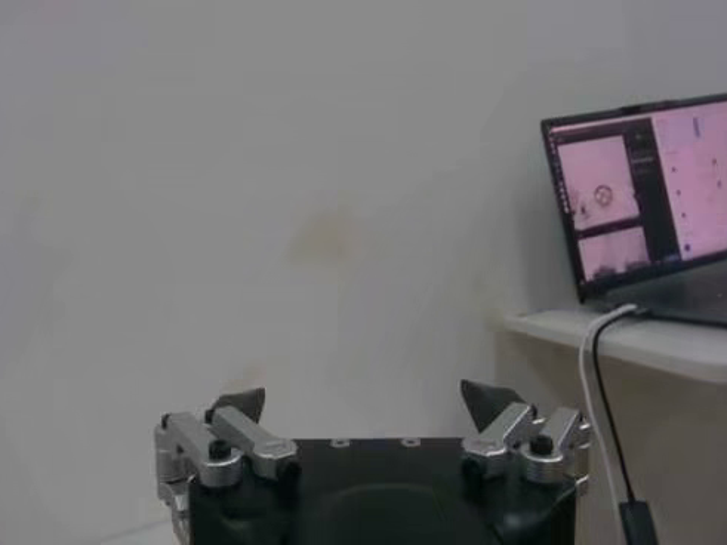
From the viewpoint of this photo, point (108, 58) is 59 cm away.
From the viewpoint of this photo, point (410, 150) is 69 cm away.
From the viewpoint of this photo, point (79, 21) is 58 cm away.
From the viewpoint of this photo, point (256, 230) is 64 cm away.
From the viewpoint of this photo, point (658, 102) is 72 cm away.
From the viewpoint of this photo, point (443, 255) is 71 cm away.
